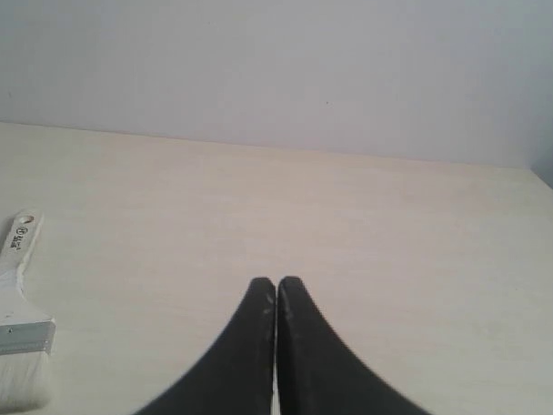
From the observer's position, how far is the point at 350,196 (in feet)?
1.947

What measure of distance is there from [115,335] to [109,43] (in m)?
0.427

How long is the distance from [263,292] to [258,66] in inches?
22.44

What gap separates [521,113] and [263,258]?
1.577ft

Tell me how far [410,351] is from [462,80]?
43.3 cm

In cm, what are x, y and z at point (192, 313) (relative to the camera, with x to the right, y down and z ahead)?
(-7.1, 9.0, 38.6)

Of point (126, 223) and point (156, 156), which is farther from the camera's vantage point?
point (156, 156)

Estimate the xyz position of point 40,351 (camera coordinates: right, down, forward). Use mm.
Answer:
(-174, 106, 338)

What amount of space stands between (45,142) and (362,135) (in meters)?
0.459

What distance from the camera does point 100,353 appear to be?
34.3 cm

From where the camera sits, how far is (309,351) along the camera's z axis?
83mm

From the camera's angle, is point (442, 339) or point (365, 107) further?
point (365, 107)

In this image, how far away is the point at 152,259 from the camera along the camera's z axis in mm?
438

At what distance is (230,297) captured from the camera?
1.338 feet

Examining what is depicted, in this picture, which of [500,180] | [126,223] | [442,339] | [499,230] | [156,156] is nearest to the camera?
[442,339]

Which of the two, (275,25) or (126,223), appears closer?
(126,223)

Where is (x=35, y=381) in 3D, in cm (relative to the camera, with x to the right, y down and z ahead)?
(-16.2, 11.7, 31.1)

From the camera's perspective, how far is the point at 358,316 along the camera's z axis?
1.334ft

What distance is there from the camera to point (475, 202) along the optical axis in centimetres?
62.0

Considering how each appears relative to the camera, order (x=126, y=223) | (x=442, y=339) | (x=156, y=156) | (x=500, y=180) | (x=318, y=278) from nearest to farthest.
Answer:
(x=442, y=339) < (x=318, y=278) < (x=126, y=223) < (x=156, y=156) < (x=500, y=180)

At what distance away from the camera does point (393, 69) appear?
0.635 metres

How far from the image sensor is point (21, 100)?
655mm

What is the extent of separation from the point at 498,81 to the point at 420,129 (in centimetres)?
12.5
